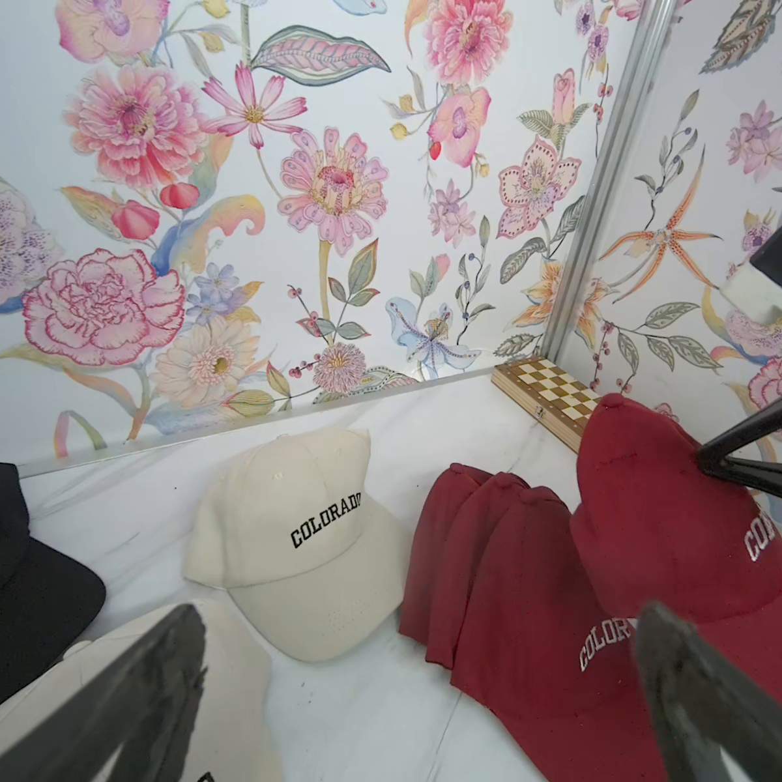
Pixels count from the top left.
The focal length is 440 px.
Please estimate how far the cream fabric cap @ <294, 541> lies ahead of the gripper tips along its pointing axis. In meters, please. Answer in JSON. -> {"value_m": 0.244}
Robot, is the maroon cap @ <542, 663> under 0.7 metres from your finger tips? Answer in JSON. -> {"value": true}
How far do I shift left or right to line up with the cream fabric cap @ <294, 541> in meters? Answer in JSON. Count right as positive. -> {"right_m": -0.120}
